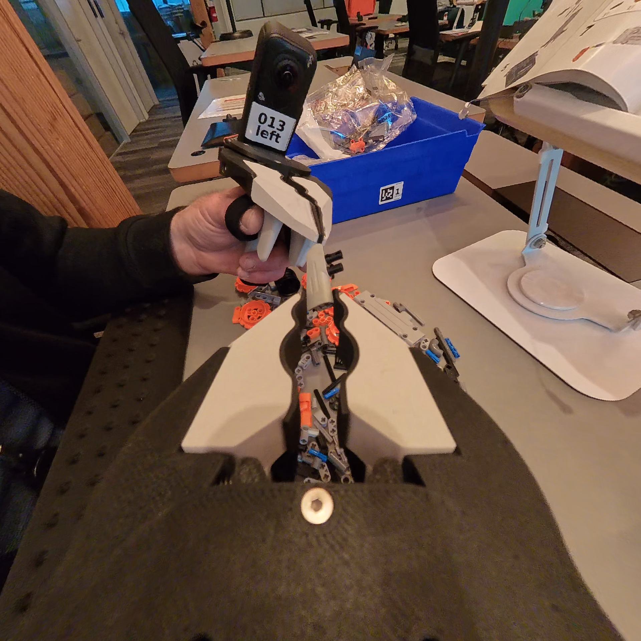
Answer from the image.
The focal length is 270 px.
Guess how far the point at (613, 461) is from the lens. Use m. 0.207 m
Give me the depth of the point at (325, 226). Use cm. 16.6 cm
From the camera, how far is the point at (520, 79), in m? 0.231 m
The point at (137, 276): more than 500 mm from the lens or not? no
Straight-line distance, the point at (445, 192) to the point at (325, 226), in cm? 41.5 cm
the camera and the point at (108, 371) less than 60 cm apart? yes
